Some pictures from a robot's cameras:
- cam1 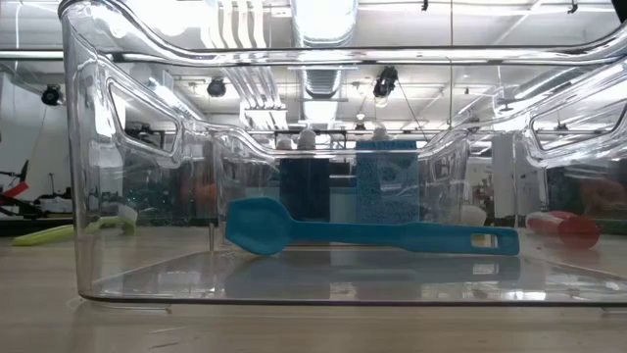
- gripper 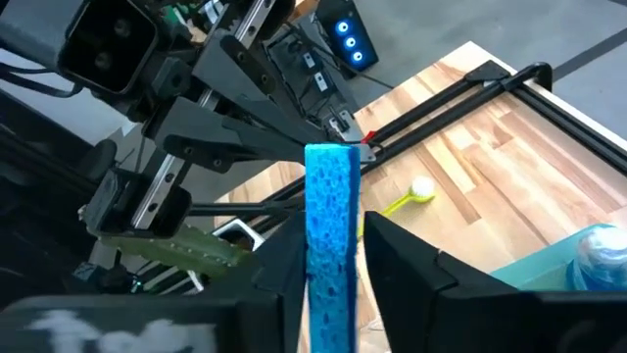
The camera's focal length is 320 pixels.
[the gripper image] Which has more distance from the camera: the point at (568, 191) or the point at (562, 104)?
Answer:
The point at (562, 104)
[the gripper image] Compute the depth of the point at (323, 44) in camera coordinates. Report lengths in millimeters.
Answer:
1702 millimeters
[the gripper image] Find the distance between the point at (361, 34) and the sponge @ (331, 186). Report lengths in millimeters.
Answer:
2285 millimeters
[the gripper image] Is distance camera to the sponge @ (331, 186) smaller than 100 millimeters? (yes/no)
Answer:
Yes
